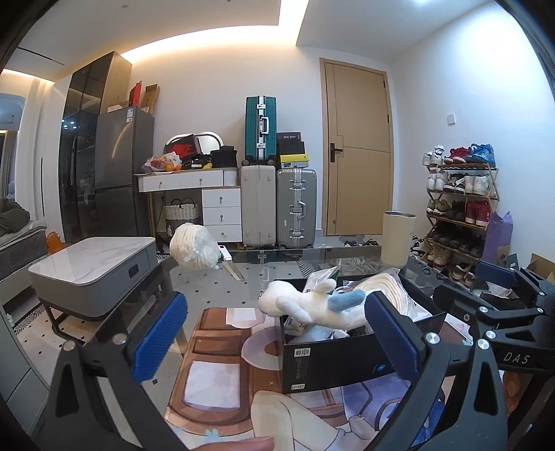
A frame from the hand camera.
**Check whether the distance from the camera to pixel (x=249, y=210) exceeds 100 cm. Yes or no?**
Yes.

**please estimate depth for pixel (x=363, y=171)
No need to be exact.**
226 cm.

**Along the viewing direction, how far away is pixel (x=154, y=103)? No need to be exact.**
182 cm.

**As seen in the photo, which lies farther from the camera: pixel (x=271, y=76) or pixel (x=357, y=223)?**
Pixel (x=357, y=223).

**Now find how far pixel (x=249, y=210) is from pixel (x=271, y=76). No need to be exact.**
155 cm.

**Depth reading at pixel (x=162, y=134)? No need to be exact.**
198 cm.

